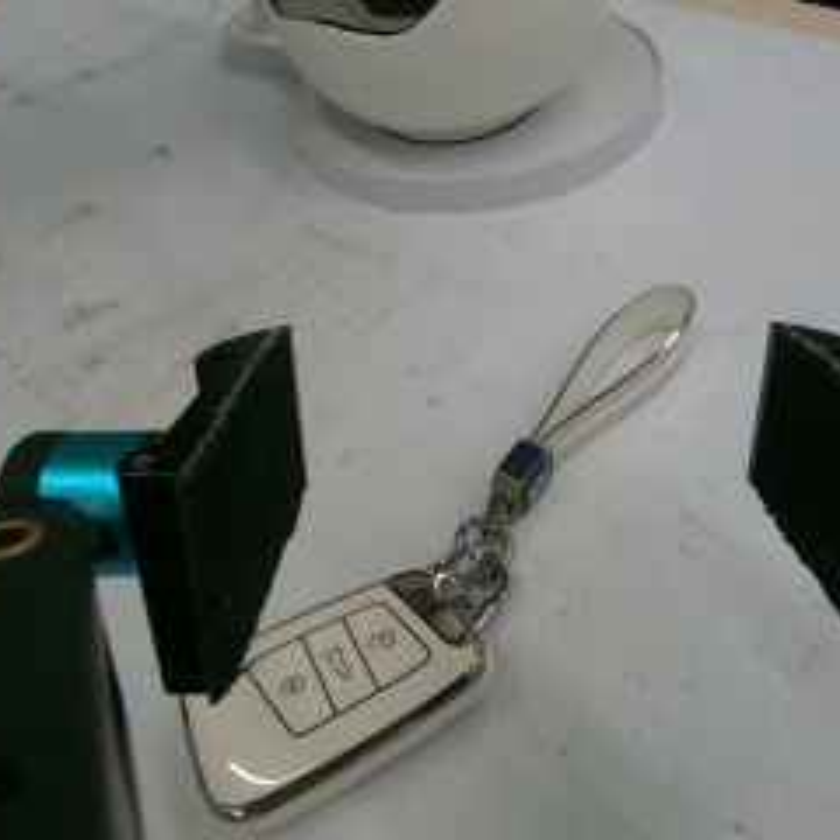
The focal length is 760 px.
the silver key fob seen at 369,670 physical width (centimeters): 4
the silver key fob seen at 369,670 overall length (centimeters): 6
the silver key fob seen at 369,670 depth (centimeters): 17
